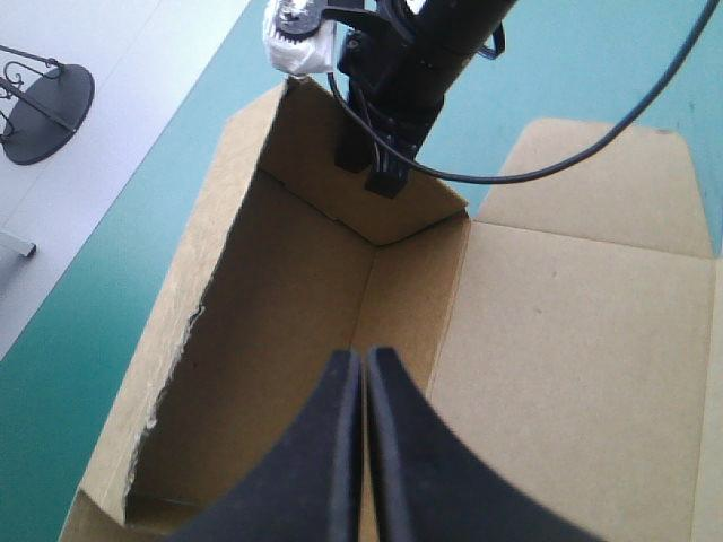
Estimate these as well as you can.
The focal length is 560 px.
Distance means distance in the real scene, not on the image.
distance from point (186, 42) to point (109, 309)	218.3 cm
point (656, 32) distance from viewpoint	50.2 cm
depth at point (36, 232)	243.7 cm
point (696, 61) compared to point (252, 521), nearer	point (252, 521)
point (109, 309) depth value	66.0 cm
